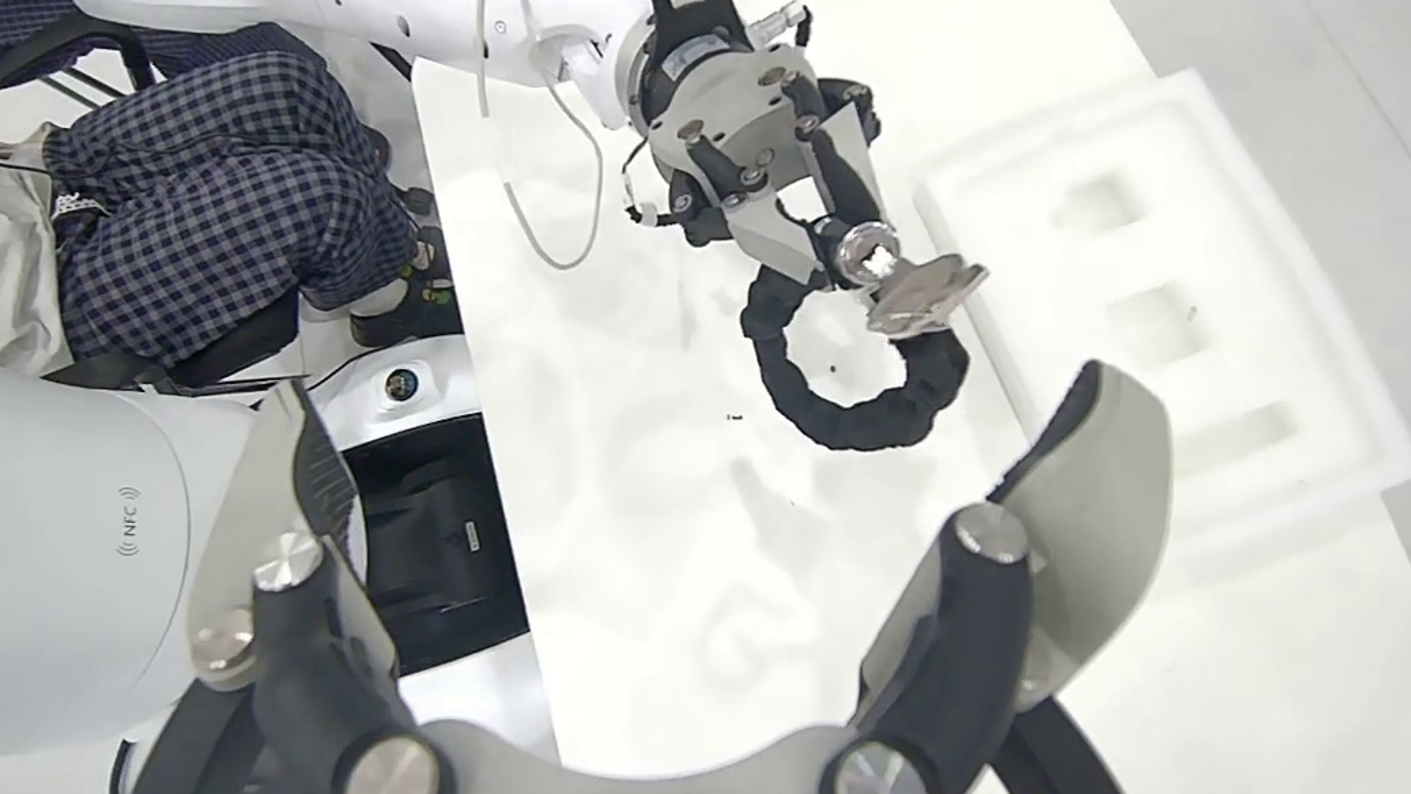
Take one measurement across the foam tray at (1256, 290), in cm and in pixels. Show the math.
Physical span ≈ 34.2 cm
Opposite edges: (1048, 107), (1278, 549)
Apparent span = √((1278 - 1048)² + (549 - 107)²) = 498 px
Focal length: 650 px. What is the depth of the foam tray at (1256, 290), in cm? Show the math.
Depth = focal length × physical span / apparent span = 650 × 34.2 / 498 = 44.6 cm
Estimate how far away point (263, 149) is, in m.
0.831
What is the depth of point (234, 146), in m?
0.832
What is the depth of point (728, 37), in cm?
30.4
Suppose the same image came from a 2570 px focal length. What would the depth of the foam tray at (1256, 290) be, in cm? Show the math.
Depth = focal length × physical span / apparent span = 2570 × 34.2 / 498 = 176.5 cm
